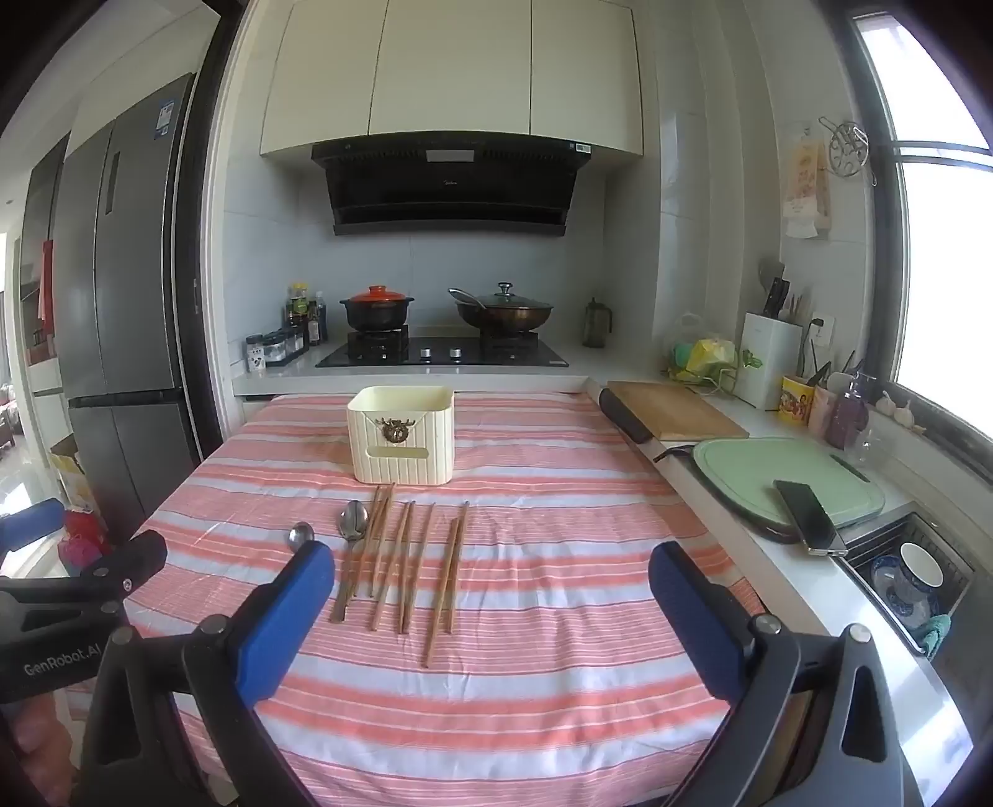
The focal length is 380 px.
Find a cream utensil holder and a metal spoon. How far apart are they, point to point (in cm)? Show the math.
Cream utensil holder: pixel (401, 429), depth ≈ 55.3 cm
Metal spoon: pixel (301, 531), depth ≈ 43.8 cm
Difference in the image plane ≈ 17.2 cm
Depth difference = 55.3 − 43.8 = 11.5 cm
Straight-line distance = √(difference in the image plane² + depth difference²) = √(17.2² + 11.5²) = 20.7 cm
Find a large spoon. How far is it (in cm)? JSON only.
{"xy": [353, 519], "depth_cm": 48.0}
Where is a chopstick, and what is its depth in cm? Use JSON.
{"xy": [426, 531], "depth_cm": 49.0}
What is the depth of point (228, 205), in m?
0.756
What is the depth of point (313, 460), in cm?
64.0
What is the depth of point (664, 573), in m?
0.097
